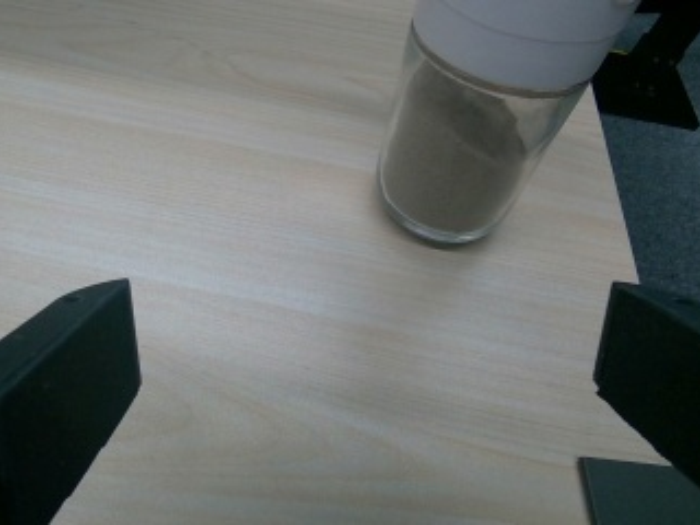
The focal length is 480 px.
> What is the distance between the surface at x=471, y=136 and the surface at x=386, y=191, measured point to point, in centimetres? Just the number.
5
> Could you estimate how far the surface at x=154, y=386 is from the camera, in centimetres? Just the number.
15
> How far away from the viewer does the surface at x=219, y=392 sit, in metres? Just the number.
0.15
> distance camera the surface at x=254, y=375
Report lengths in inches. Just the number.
6
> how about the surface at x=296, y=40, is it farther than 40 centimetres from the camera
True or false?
False.
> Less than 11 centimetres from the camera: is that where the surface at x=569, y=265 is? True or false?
False.
